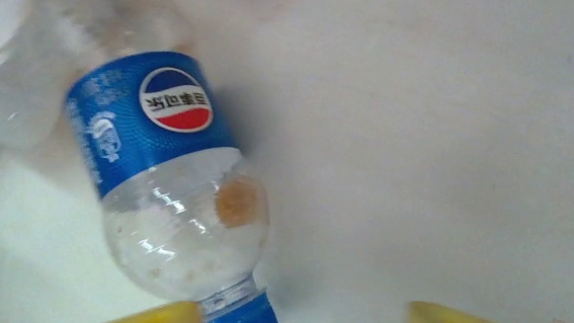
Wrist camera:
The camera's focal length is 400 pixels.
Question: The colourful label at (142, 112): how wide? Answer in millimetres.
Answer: 51

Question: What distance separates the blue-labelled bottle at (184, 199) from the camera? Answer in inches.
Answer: 5.4

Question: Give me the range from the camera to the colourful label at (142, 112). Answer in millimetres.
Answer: 138

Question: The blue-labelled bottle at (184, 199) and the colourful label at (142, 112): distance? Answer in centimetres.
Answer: 3.4

